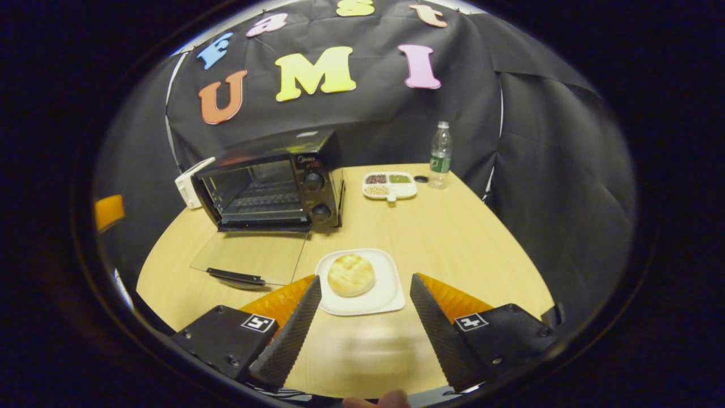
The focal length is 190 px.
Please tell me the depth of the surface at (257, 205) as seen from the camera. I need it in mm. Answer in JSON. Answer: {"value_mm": 422}
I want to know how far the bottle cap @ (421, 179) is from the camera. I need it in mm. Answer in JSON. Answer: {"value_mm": 553}
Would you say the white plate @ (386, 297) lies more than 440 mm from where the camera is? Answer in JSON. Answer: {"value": false}
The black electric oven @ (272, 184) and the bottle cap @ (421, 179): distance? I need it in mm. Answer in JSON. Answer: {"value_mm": 480}
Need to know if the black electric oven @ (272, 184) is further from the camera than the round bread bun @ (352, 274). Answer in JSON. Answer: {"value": true}
